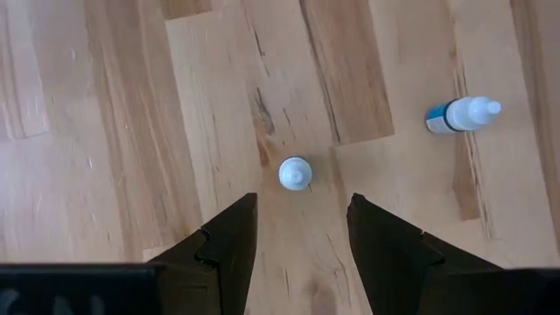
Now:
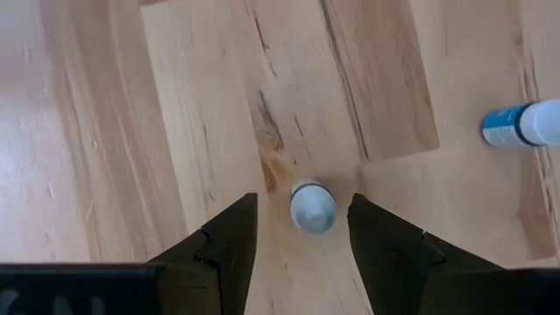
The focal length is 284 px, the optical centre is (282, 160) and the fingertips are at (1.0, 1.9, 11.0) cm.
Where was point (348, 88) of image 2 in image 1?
[325, 85]
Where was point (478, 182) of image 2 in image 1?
[423, 160]
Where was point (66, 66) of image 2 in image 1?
[104, 65]
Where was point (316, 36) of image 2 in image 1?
[301, 45]
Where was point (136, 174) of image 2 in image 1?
[159, 151]
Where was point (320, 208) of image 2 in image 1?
[301, 174]
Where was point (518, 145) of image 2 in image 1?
[449, 131]
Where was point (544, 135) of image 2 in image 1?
[462, 124]
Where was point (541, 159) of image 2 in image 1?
[469, 142]
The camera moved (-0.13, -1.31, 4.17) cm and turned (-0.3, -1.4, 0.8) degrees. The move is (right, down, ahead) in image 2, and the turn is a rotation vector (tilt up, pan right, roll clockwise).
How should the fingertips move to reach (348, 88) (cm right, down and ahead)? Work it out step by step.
In image 1: (325, 85)
Lens distortion: small
Without the rotation = (325, 85) rotated by (0.3, 1.4, -0.8) degrees = (331, 82)
Shift in x = 331 - 348 = -17 px
Pixels from centre = 331 - 282 = 49 px
Depth = (focal length × move right - pixels from centre × move ahead) / shift = (284 × (-0.13) - 49 × 4.17) / (-17) = (-36.92 - 204.33) / (-17) = -241.25 / (-17) = 14.2 cm
Right of the camera = (x - centre x) × depth / focal length = (348 - 282) × 14.2 / 284 = 3.3 cm
Down from the camera = (y - centre y) × depth / focal length = (88 - 160) × 14.2 / 284 = -3.6 cm
From the fingertips = (right, down, depth) - fingertips = (3.3, -3.6, 14.2) - (1.0, 1.9, 11.0) = (2.3, -5.5, 3.2) cm
If I closed now, would that point be between the fingertips? no
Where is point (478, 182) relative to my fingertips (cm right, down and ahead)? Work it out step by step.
In image 1: (423, 160)
Lens distortion: small
Without the rotation = (423, 160) rotated by (0.3, 1.4, -0.8) degrees = (432, 156)
Shift in x = 432 - 478 = -46 px
Pixels from centre = 432 - 282 = 150 px
Depth = (focal length × move right - pixels from centre × move ahead) / shift = (284 × (-0.13) - 150 × 4.17) / (-46) = (-36.92 - 625.5) / (-46) = -662.42 / (-46) = 14.4 cm
Right of the camera = (x - centre x) × depth / focal length = (478 - 282) × 14.4 / 284 = 9.9 cm
Down from the camera = (y - centre y) × depth / focal length = (182 - 160) × 14.4 / 284 = 1.1 cm
From the fingertips = (right, down, depth) - fingertips = (9.9, 1.1, 14.4) - (1.0, 1.9, 11.0) = (8.9, -0.8, 3.4) cm
If I closed now, would that point be between the fingertips? no
